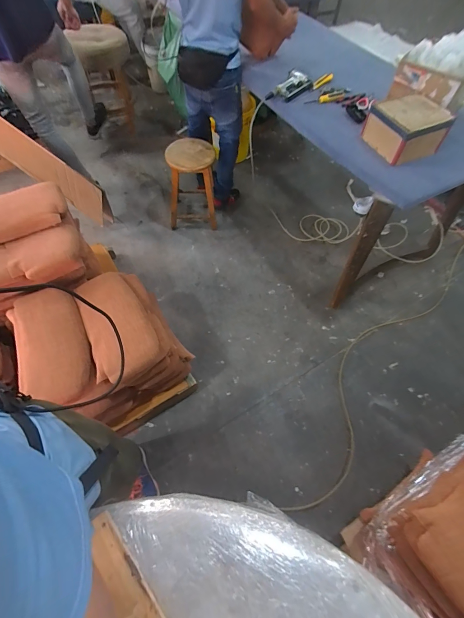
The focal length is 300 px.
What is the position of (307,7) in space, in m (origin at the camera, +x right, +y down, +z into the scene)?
(0.479, -1.910, 1.920)

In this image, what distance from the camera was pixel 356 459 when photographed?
1.310m

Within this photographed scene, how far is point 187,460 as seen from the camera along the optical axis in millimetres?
1235

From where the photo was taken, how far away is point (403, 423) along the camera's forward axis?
1408 millimetres

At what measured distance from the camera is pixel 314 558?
512 mm

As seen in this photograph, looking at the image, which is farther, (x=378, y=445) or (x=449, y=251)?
(x=449, y=251)

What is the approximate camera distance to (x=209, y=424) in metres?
1.328

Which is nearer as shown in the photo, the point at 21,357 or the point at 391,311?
the point at 21,357

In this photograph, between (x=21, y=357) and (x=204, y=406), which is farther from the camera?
(x=204, y=406)

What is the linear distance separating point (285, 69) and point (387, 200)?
95.0 cm

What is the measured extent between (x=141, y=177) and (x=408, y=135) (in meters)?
1.784

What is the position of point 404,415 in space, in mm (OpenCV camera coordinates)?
(809, 500, 1424)

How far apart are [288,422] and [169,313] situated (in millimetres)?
821

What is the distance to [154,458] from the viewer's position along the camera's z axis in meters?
1.238

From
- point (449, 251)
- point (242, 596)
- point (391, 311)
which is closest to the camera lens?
point (242, 596)

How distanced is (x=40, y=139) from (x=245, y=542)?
7.721 ft

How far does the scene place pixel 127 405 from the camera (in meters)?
1.153

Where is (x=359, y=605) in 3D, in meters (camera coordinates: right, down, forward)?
(0.202, 0.471, 0.481)

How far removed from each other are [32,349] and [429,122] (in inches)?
63.35

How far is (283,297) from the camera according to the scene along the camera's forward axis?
168.4cm

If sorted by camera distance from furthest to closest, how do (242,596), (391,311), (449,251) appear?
(449,251) → (391,311) → (242,596)

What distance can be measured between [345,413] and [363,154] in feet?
3.686

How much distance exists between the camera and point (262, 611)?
0.472 metres
